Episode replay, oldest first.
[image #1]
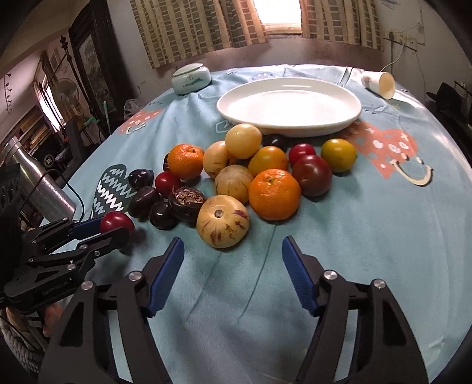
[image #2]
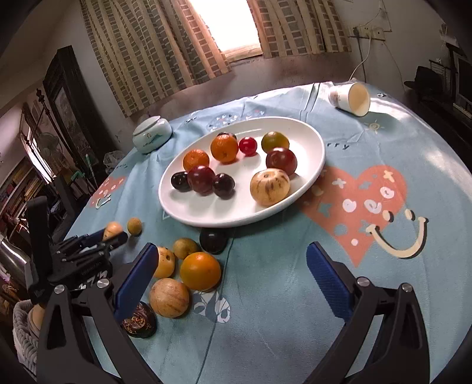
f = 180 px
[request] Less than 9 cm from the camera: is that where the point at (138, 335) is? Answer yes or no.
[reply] no
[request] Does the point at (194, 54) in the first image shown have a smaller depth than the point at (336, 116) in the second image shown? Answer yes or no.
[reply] no
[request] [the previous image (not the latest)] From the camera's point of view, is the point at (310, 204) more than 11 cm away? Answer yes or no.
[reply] yes
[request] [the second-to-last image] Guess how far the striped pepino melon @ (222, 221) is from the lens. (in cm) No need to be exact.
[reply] 14
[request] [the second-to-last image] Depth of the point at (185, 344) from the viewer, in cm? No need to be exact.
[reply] 10
